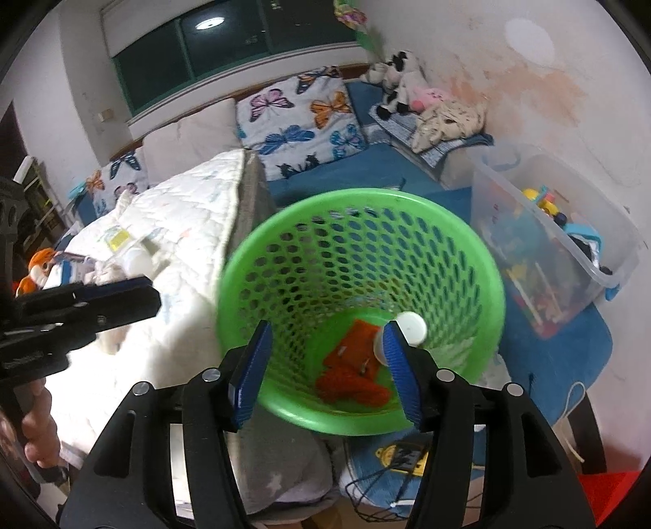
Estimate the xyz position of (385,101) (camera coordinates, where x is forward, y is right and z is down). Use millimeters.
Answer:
(1058, 294, -810)

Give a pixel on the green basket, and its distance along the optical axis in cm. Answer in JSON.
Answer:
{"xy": [285, 232], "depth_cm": 29.9}

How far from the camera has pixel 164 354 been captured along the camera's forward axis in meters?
0.19

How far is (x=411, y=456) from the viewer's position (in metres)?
0.26

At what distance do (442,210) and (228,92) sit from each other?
6.459 ft

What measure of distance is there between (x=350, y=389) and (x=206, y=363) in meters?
0.23

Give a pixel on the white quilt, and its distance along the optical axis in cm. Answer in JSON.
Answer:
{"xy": [175, 220], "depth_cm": 37.6}

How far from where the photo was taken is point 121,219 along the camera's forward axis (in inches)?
18.96

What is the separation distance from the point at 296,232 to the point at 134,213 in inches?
18.71

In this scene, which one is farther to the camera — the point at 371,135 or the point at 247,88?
the point at 247,88

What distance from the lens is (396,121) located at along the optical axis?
1.00 metres

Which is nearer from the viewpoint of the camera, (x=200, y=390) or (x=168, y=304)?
(x=200, y=390)

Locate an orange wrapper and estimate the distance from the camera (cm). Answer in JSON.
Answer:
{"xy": [353, 363], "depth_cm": 38.5}

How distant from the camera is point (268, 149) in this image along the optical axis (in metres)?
1.07

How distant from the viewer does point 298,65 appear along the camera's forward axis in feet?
4.79

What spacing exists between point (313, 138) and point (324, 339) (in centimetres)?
96.6

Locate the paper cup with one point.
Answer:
[407,332]

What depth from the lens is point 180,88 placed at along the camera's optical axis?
1.44 metres

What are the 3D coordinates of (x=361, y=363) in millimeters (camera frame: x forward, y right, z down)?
(383, 55, 164)

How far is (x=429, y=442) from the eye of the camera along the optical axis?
322 millimetres
